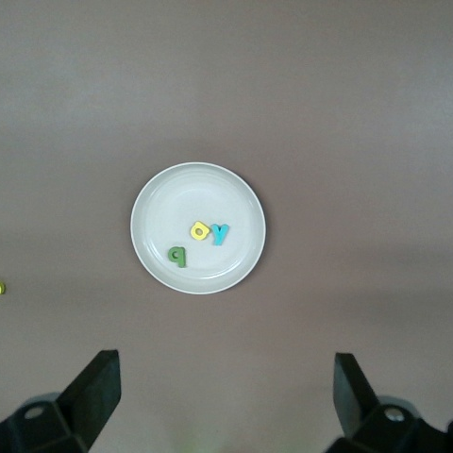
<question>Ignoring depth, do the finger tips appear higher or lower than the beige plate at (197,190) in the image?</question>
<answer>Lower.</answer>
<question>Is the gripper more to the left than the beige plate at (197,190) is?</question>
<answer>Nope.</answer>
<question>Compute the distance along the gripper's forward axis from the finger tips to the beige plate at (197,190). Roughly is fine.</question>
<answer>Approximately 39 centimetres.</answer>
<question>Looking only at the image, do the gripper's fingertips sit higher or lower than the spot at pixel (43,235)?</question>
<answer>Lower.</answer>
